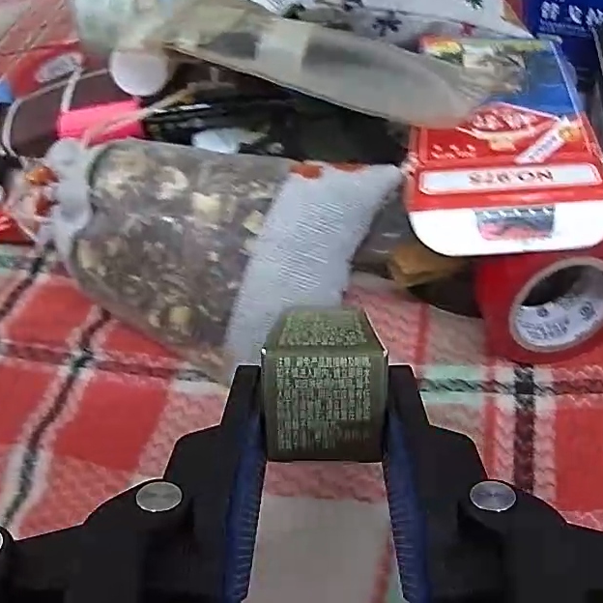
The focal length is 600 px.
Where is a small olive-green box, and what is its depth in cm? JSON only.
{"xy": [324, 391], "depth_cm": 10.7}
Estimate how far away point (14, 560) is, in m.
0.063
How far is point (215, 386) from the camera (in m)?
0.185
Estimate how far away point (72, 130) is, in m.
0.258
